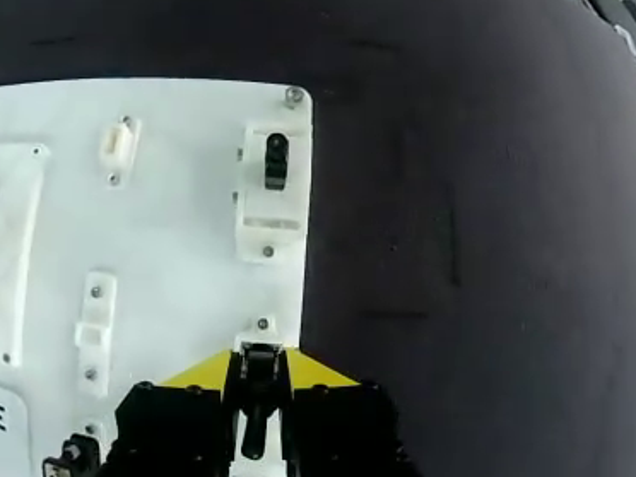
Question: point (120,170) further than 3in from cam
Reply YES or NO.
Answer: YES

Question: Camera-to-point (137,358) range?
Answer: approximately 5.7in

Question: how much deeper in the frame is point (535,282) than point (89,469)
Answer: approximately 3.3in

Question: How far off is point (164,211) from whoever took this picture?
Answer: approximately 6.2in

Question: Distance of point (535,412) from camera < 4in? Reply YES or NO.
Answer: NO

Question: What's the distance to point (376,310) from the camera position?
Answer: approximately 6.9in

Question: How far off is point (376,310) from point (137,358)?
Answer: approximately 4.6in

